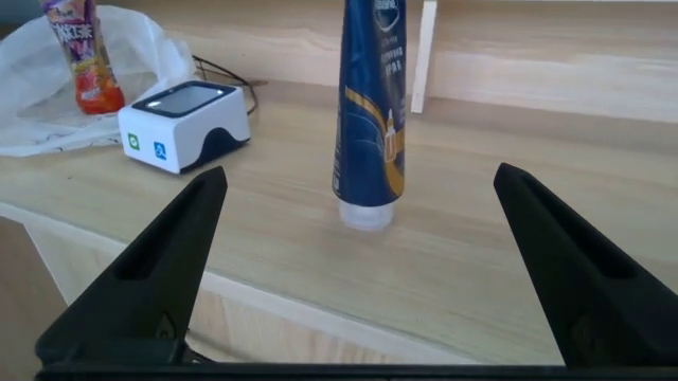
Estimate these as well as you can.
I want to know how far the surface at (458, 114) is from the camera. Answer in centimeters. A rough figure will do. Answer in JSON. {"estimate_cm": 52}
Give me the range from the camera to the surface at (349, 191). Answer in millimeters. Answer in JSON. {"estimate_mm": 256}
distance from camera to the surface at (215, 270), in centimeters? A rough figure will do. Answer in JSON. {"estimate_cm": 26}
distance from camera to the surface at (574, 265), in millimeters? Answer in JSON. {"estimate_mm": 80}
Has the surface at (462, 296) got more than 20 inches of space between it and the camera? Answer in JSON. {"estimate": false}
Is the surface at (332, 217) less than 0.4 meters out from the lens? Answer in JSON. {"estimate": true}
